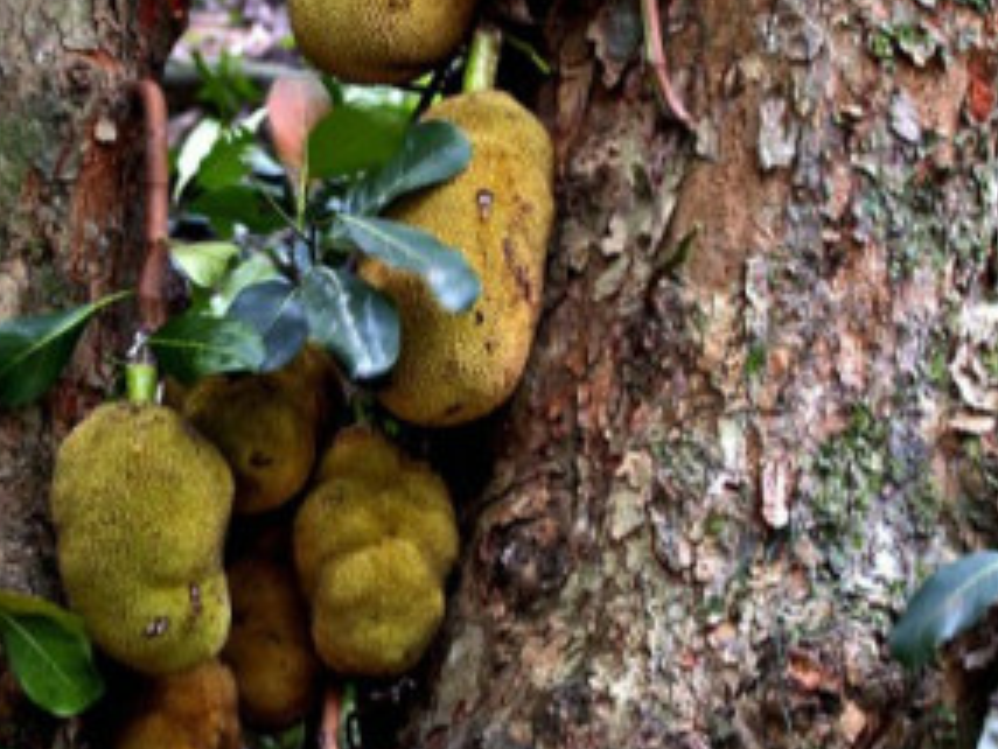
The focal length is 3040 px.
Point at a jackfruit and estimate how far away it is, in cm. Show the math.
Pixel: (495, 253)
Endpoints: (439, 425), (509, 96)
Size in pixels = √((509 − 439)² + (425 − 96)²) = 336 px
True size ≈ 28.8 cm
Depth = focal length × true size ÷ size in pixels = 3040 × 28.8 ÷ 336 = 260.6 cm
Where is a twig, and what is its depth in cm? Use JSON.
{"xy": [649, 8], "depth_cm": 263.2}
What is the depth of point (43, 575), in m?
2.623
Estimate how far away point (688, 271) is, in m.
2.569
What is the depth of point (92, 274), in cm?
272.2
